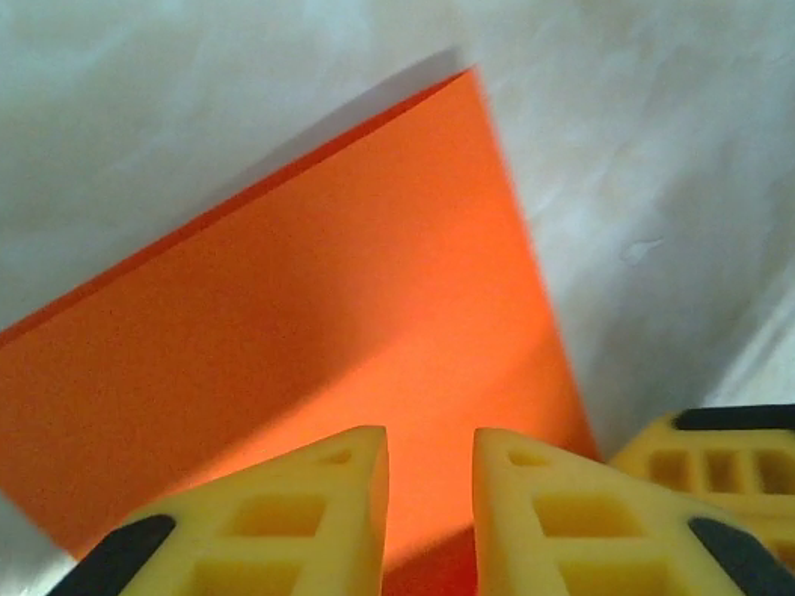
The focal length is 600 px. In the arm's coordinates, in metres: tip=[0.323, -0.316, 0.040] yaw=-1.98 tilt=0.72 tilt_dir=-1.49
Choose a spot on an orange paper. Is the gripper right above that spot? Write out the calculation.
Orange paper: pixel (364, 288)
Going straight down, the gripper lands at: (356, 408)
Error right in the picture ≈ 0.001 m
Error up in the picture ≈ 0.023 m
Picture right, in the arm's axes = (cos(yaw), sin(yaw)) = (cos(-1.98), sin(-1.98)) = (-0.398, -0.917)
Picture up, in the arm's axes = (-sin(yaw), cos(yaw)) = (0.917, -0.398)
Move = error right × picture right + error up × picture up = 0.001 × (-0.398, -0.917) + 0.023 × (0.917, -0.398) = (0.021, -0.010) m
New position = tip + move = (0.323, -0.316) + (0.021, -0.010) = (0.344, -0.326) m
Length of the move = √(0.021² + (-0.010)²) = 0.023 m
Lined up (within 0.02 m)? 0.023 ≥ 0.02, so no
